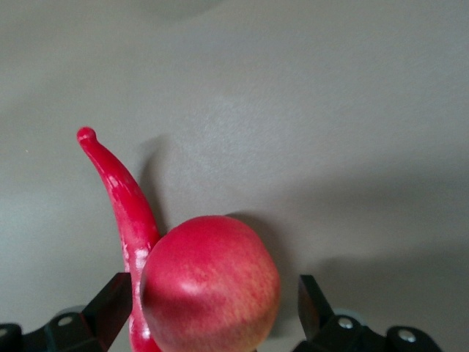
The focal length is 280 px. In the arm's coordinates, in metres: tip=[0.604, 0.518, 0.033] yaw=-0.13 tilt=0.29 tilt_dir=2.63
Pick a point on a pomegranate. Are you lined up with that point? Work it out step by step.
Pomegranate: at (212, 282)
Going straight down, the gripper lands at: (217, 280)
Gap right in the picture ≈ 0.009 m
Gap up in the picture ≈ 0.012 m
Picture right, in the arm's axes = (cos(yaw), sin(yaw)) = (cos(-0.13), sin(-0.13)) = (0.992, -0.130)
Picture up, in the arm's axes = (-sin(yaw), cos(yaw)) = (0.130, 0.992)
Move = gap right × picture right + gap up × picture up = 0.009 × (0.992, -0.130) + 0.012 × (0.130, 0.992) = (0.010, 0.011) m
Goal = tip + move = (0.604, 0.518) + (0.010, 0.011) = (0.614, 0.529) m
Length of the move = √(0.010² + 0.011²) = 0.015 m
Lined up (within 0.02 m)? 0.015 < 0.02, so yes
